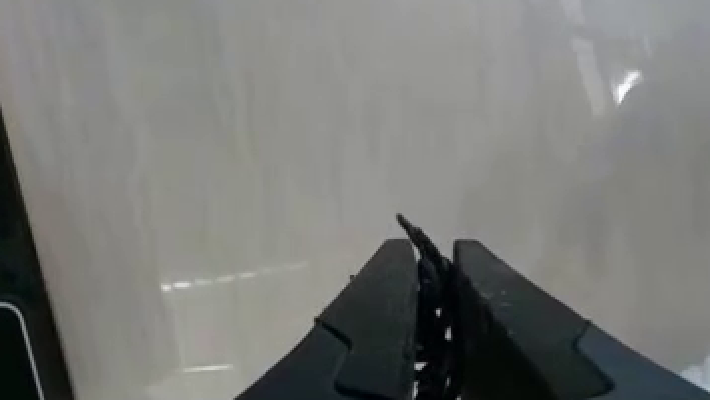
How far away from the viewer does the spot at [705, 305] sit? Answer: 11.5 centimetres.
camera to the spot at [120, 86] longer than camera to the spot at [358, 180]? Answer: Yes.
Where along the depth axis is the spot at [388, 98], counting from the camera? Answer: 14.0 centimetres.
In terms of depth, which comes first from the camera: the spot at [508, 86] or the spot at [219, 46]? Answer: The spot at [508, 86].
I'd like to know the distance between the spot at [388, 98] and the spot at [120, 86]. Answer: 8.4 centimetres.
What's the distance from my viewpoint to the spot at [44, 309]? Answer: 20.9 centimetres.
